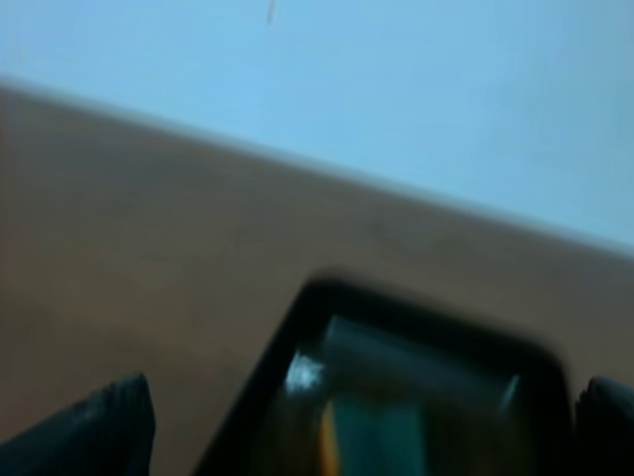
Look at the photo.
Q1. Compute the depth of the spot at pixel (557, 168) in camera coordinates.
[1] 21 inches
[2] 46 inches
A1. [1]

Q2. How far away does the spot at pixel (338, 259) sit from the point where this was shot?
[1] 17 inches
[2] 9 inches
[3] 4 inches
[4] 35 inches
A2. [1]

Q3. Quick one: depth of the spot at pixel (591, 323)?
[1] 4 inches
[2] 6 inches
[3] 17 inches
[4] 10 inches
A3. [3]

